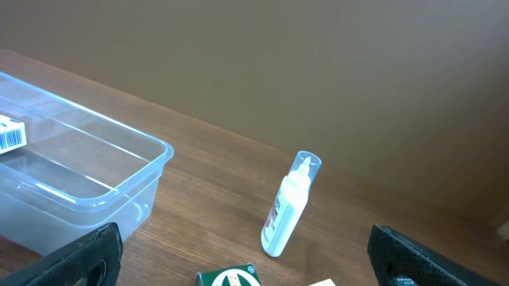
In image coordinates, the bottle lies on the following side of the gripper: right.
To get the bottle at <290, 202> to the position of the white label at <273, 222>, move it in camera terms 2 cm left, 3 cm down and 3 cm forward.
